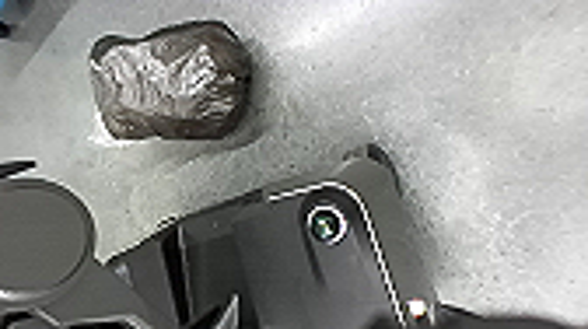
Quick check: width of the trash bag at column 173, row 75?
Approximately 0.231m.

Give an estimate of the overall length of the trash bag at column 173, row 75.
Approximately 0.331m.

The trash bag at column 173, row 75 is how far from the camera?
Approximately 0.647m.

